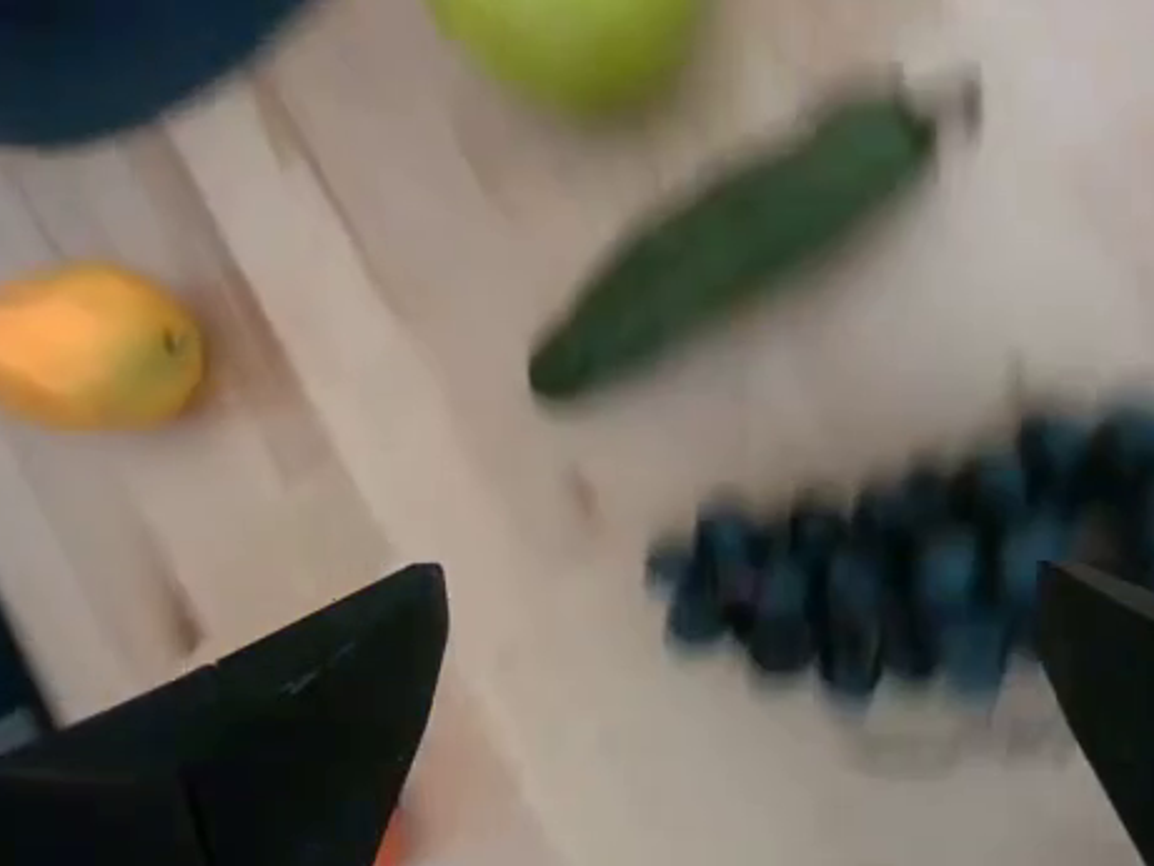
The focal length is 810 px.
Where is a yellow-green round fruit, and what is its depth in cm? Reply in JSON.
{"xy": [587, 53], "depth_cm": 19.4}
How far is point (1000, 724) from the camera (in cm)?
22.6
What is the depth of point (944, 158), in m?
0.214
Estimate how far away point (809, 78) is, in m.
0.222
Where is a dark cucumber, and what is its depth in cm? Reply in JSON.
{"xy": [692, 266], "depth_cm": 20.9}
